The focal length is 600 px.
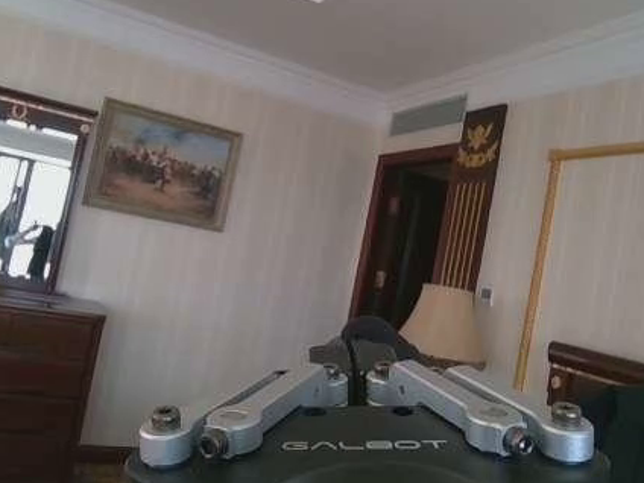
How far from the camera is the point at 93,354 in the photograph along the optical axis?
2.83 metres

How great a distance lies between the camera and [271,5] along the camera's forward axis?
9.425ft

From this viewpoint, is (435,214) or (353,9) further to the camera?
(435,214)

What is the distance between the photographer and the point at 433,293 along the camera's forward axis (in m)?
2.67

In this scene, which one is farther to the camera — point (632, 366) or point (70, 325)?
point (70, 325)

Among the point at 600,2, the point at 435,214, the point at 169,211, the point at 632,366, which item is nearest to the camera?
the point at 632,366

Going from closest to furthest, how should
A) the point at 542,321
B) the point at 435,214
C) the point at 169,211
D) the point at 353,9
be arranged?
the point at 542,321
the point at 353,9
the point at 169,211
the point at 435,214

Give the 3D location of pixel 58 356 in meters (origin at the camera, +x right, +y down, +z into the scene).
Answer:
(-1.216, 0.528, 2.762)

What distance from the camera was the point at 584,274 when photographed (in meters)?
2.36

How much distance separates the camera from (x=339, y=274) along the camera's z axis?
3935 millimetres

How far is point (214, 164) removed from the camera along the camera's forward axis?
3.52 meters

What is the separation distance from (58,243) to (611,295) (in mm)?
2627

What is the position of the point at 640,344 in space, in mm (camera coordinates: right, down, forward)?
(1104, 355, 2100)

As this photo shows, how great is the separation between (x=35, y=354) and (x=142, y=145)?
125.4 centimetres

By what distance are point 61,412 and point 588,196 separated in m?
2.50

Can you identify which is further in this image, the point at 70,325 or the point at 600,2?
the point at 70,325

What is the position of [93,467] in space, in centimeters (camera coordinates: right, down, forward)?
(-122.7, 121.0, 323.5)

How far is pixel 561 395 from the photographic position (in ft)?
7.49

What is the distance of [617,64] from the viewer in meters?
2.40

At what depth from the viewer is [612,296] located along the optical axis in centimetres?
223.1

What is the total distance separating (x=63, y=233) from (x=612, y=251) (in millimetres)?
2620

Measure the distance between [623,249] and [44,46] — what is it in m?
2.92

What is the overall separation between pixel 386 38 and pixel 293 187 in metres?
1.13
